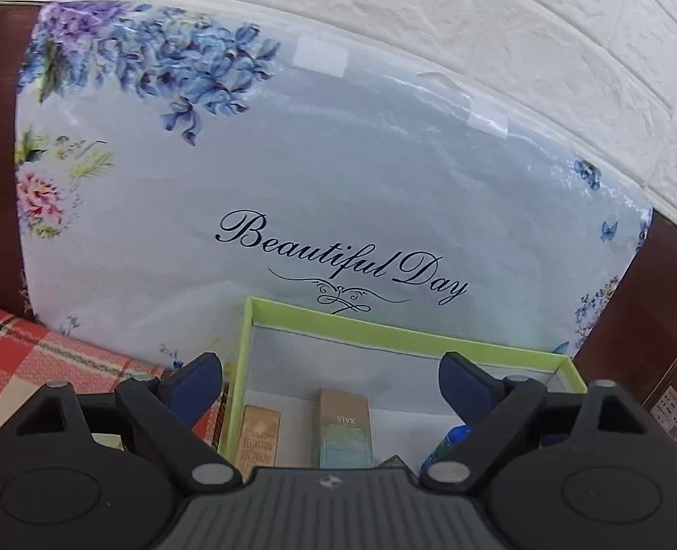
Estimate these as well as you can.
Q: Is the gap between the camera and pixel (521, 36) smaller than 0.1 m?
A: No.
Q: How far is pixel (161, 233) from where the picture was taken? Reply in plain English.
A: Looking through the camera, pixel (161, 233) is about 238 mm away.
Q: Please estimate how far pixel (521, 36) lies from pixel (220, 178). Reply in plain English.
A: The segment joining pixel (521, 36) and pixel (220, 178) has a length of 217 mm.
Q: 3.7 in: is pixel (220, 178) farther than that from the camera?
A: Yes.
